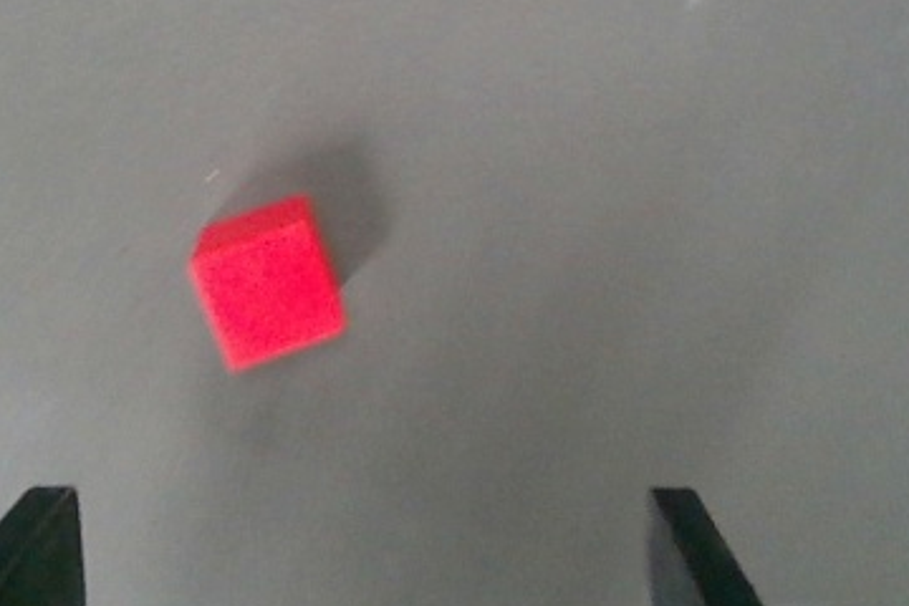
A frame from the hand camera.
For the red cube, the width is 4 centimeters.
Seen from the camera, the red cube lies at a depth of 27 centimeters.
